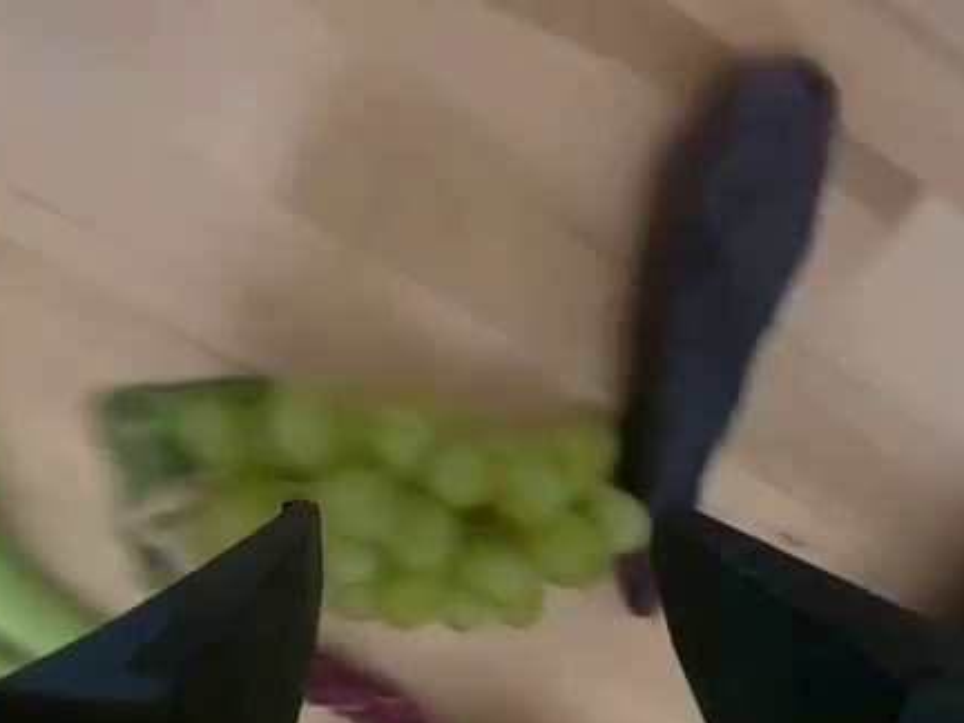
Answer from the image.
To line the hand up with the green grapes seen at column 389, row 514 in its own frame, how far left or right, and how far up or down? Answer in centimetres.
You'd move 2.0 centimetres left and 3.1 centimetres down.
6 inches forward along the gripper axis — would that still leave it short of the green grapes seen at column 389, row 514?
No
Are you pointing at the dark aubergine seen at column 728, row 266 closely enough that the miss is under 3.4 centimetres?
No
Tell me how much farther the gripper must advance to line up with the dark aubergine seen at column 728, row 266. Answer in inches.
Around 3.1 inches to go.
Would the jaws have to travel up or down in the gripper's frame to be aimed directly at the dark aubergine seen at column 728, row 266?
Move the gripper up.
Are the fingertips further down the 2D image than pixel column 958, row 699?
No.
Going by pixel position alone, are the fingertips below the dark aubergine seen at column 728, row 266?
Yes.
